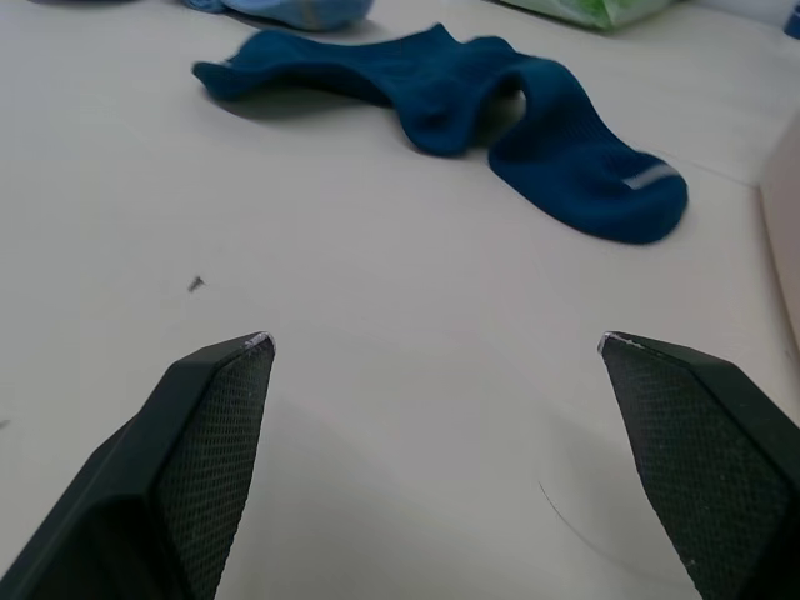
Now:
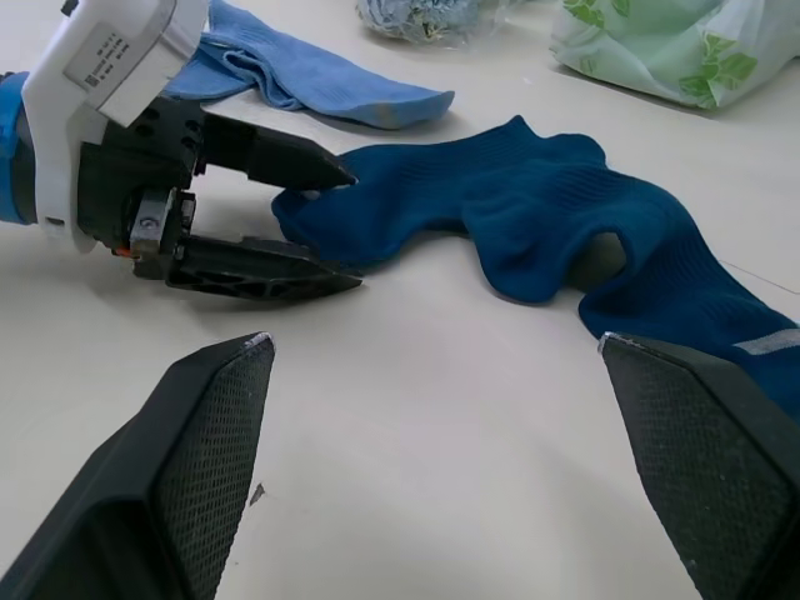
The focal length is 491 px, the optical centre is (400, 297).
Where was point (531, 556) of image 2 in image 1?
[448, 313]
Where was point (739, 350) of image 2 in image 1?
[622, 183]
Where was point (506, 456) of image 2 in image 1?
[426, 255]
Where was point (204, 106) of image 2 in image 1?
[118, 4]
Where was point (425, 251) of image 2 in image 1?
[349, 119]
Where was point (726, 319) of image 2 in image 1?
[613, 162]
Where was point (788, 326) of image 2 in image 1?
[659, 163]
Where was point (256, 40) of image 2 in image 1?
out of view
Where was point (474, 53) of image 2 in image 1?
out of view
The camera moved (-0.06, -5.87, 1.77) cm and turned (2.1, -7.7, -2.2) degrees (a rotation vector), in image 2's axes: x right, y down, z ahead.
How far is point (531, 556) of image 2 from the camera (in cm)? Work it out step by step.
Same point in image 1: (448, 313)
Lens distortion: small
With the camera's turn undone = (448, 313) rotated by (-2.1, 7.7, 2.2) degrees = (515, 335)
Disparity in y = 335 - 556 = -221 px
Pixels from centre = 335 - 297 = 38 px
Depth = (focal length × move down - pixels from centre × move ahead) / disparity = (491 × (-5.87) - 38 × 1.77) / (-221) = (-2882.17 - 67.26) / (-221) = -2949.43 / (-221) = 13.3 cm
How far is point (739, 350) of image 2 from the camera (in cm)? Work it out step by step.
Same point in image 1: (622, 183)
Lens distortion: small
With the camera's turn undone = (622, 183) rotated by (-2.1, 7.7, 2.2) degrees = (709, 205)
Disparity in y = 205 - 350 = -145 px
Pixels from centre = 205 - 297 = -92 px
Depth = (focal length × move down - pixels from centre × move ahead) / disparity = (491 × (-5.87) - (-92) × 1.77) / (-145) = (-2882.17 - (-162.84)) / (-145) = -2719.33 / (-145) = 18.8 cm
